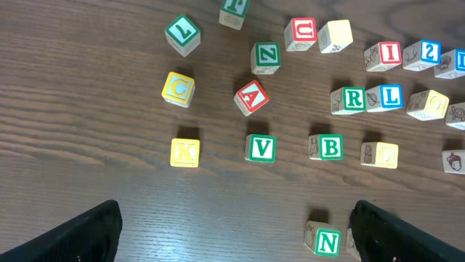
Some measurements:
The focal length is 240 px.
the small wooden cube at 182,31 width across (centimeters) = 3.8
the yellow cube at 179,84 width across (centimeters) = 3.2
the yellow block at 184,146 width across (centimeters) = 3.0
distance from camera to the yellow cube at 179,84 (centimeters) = 26.4
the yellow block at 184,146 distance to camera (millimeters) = 258
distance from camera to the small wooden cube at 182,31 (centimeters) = 26.9
